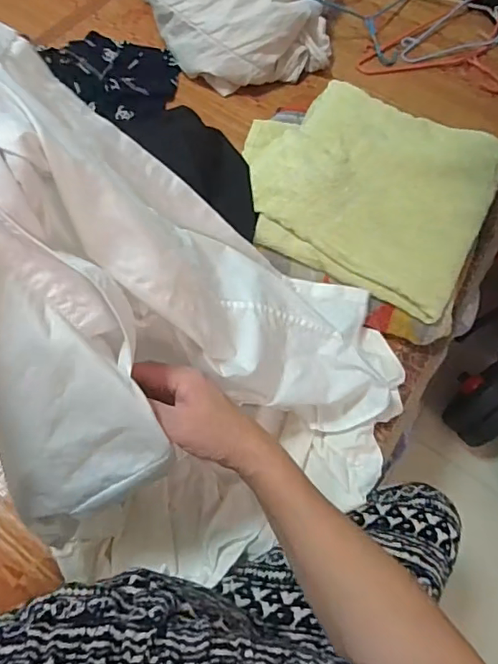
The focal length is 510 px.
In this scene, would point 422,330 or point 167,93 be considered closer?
point 422,330

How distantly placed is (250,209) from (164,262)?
13.01 inches

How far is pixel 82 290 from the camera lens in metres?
0.36

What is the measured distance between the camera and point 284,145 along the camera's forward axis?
0.73m

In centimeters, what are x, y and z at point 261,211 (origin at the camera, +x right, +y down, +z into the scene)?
(1.7, -17.1, 69.8)

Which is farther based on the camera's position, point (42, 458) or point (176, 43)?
point (176, 43)

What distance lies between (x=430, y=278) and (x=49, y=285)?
0.53 m

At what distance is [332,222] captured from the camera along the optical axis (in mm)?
697

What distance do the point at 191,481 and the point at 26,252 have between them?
15.48 inches

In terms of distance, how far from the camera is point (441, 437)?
122.1cm

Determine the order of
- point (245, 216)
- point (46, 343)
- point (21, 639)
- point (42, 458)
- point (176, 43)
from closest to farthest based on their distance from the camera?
point (21, 639) → point (46, 343) → point (42, 458) → point (245, 216) → point (176, 43)

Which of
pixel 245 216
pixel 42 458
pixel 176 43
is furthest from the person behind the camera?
pixel 176 43

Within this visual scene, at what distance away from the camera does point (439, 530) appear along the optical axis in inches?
24.45

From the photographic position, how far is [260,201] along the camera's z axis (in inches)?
27.56

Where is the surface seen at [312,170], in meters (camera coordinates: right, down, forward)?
(0.089, -0.231, 0.705)

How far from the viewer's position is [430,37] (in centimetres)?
99.2

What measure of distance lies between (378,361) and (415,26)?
0.73 m

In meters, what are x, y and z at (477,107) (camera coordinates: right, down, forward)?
(0.427, -0.425, 0.942)

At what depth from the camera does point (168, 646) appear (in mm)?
277

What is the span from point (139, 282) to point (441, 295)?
18.10 inches

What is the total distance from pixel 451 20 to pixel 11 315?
1.09m

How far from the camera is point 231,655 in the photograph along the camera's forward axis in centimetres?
28.0

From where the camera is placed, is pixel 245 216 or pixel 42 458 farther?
pixel 245 216
